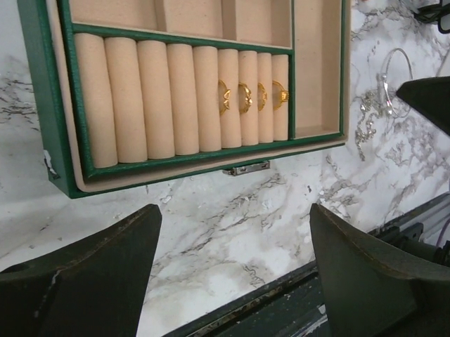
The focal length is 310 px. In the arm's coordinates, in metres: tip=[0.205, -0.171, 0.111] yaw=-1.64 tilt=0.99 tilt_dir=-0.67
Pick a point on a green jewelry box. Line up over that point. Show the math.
Green jewelry box: pixel (137, 20)
Where the gripper would land: (149, 186)
Error right in the picture ≈ -0.028 m
Error up in the picture ≈ 0.093 m
Picture right, in the arm's axes = (cos(yaw), sin(yaw)) = (cos(-1.64), sin(-1.64)) = (-0.069, -0.998)
Picture up, in the arm's axes = (-sin(yaw), cos(yaw)) = (0.998, -0.069)
Move = error right * picture right + error up * picture up = -0.028 * (-0.069, -0.998) + 0.093 * (0.998, -0.069) = (0.095, 0.022) m
Target = tip + move = (0.205, -0.171) + (0.095, 0.022) = (0.300, -0.149) m
Length of the move = sqrt(0.095^2 + 0.022^2) = 0.098 m
Lined up already (within 0.02 m)? 0.098 >= 0.02, so no
